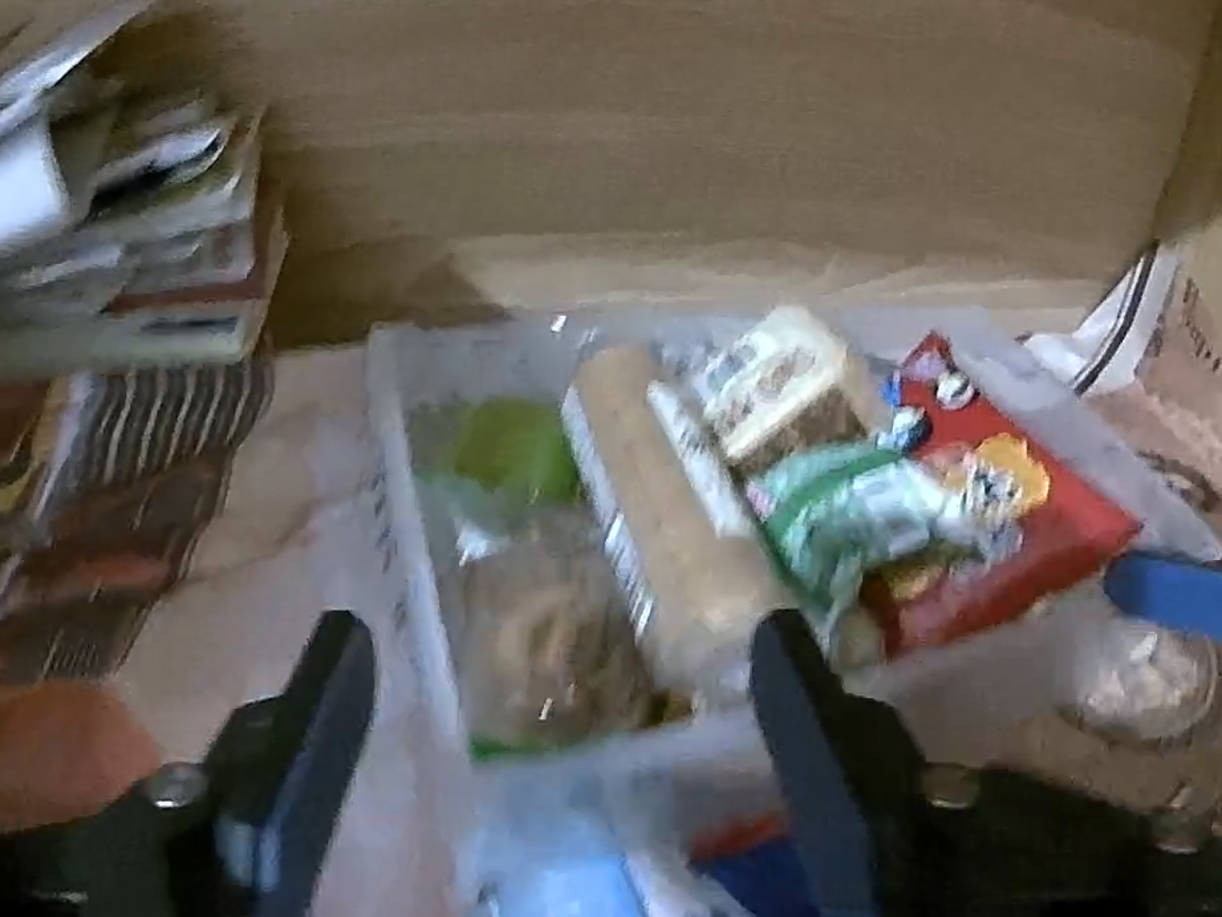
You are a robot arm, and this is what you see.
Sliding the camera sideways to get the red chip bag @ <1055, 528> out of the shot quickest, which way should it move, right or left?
left
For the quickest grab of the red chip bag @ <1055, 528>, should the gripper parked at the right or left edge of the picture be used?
right
